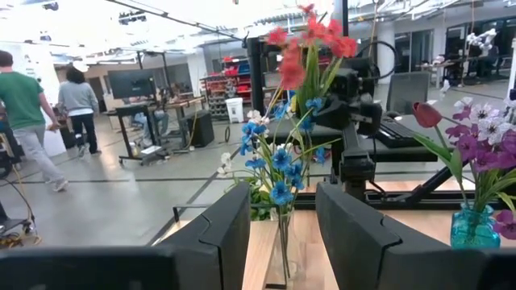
After a pan to centre the blue vase that goes twice as far as needed, on which side of centre does the blue vase end up, left or right? Answer: Left
Sweeping upward from the bottom border of the picture, would the blue vase be reached before the dark red bloom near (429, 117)? Answer: Yes
Suppose the gripper picks items starting from the bottom of the frame and working up. Which of the blue vase or the dark red bloom does it pick first? Answer: The blue vase
